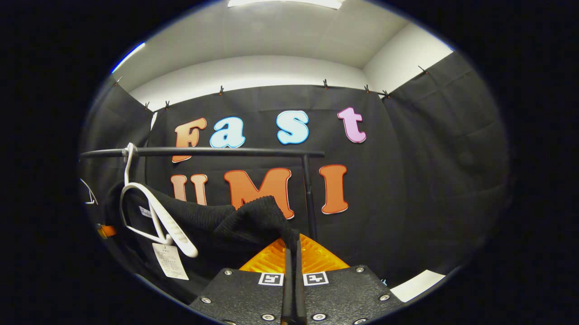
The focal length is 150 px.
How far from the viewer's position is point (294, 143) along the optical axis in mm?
879

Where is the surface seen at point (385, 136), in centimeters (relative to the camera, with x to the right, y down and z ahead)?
(72.7, -26.3, 91.5)

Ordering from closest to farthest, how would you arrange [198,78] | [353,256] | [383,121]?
[353,256]
[383,121]
[198,78]

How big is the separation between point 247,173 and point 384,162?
0.904m

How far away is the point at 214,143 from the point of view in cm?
86.8

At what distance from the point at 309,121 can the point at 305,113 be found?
8.5cm

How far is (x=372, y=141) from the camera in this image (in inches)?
35.19

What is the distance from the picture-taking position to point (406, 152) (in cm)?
84.1

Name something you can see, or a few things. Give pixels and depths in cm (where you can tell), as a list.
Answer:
- black rail [203, 152]: 25.4 cm
- white hanger [154, 212]

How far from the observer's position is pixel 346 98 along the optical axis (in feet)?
3.413

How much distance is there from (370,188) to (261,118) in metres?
0.900

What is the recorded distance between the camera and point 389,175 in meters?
0.825

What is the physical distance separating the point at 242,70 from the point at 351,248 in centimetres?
215.4

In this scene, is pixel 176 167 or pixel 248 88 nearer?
pixel 176 167

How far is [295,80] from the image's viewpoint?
1.262 m

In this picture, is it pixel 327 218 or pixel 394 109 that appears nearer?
pixel 327 218

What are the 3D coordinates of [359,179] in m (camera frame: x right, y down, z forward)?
(0.424, 0.094, 0.815)

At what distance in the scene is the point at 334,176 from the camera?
798mm
